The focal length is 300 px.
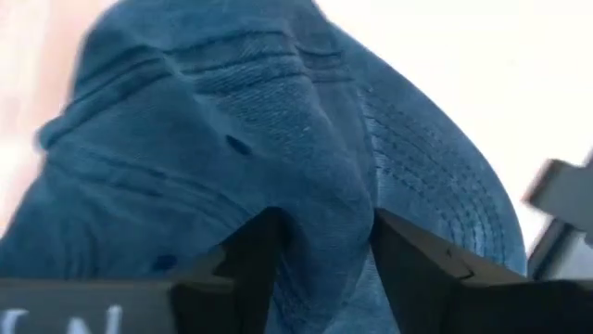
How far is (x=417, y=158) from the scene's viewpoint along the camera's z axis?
11.2 cm

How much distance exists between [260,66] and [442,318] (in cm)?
8.6

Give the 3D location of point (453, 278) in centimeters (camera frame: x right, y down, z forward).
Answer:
(3.0, 2.1, 5.9)

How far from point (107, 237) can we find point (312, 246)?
0.078 metres

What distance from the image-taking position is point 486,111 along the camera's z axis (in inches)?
5.69

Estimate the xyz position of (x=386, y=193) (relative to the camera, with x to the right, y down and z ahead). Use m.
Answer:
(0.032, 0.009, 0.111)

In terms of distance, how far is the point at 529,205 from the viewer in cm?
15.8

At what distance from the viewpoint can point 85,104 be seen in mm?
106

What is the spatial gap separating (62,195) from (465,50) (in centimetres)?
17.8

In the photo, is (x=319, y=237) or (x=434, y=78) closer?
(x=319, y=237)

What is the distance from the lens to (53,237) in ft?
0.369

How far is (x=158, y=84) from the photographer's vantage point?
102mm

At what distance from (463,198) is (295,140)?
7.0cm

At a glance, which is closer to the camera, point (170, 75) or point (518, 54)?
point (170, 75)

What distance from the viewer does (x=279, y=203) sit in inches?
4.01

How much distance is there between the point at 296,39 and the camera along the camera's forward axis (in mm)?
107

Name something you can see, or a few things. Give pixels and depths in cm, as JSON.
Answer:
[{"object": "stitched brim", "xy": [435, 176], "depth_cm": 11.3}]
